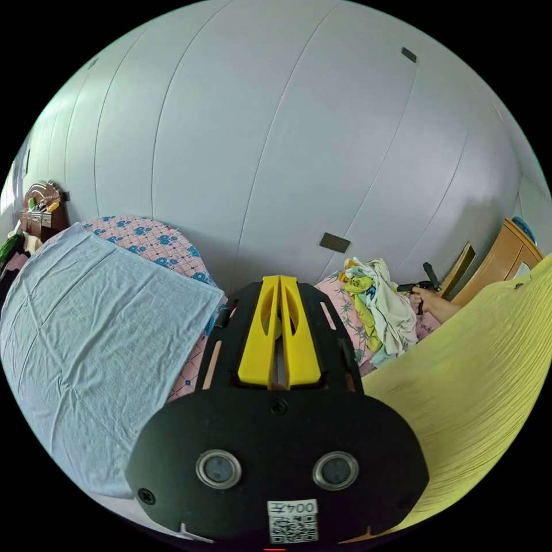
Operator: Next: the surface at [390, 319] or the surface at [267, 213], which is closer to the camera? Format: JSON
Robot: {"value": "surface at [390, 319]"}
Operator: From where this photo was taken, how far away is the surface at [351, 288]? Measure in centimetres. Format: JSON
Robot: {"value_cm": 93.7}
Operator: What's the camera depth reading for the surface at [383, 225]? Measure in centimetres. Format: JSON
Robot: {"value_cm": 107.5}
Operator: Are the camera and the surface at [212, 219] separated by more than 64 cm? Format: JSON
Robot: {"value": true}
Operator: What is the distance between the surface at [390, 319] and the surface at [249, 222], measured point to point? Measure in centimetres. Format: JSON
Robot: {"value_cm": 107.2}
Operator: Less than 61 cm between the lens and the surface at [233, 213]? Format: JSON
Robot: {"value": false}
